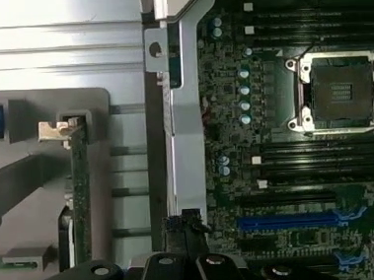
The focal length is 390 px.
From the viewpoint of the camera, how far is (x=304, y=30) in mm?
352

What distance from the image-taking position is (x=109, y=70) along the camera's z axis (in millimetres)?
363

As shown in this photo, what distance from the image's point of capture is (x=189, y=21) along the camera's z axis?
8.40 inches

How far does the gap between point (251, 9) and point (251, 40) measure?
27 mm

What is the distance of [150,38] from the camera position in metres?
0.212

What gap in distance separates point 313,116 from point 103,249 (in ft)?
0.763

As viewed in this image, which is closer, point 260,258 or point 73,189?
point 73,189

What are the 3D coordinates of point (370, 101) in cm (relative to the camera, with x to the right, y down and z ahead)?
(16.9, -3.5, 36.3)

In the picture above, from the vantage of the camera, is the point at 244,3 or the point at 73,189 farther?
the point at 244,3

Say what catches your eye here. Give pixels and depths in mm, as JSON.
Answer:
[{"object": "gpu", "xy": [81, 195], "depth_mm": 307}, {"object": "motherboard", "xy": [326, 118], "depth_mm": 362}]

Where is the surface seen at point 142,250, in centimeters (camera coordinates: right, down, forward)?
(-4.3, 10.7, 38.3)

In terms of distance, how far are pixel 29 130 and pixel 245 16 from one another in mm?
223

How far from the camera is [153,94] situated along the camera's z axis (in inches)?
13.73

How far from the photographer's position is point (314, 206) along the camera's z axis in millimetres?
370

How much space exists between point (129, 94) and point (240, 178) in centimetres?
13.0

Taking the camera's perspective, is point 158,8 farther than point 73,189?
No

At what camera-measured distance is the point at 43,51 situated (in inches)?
14.02

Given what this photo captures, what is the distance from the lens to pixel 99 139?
1.190ft
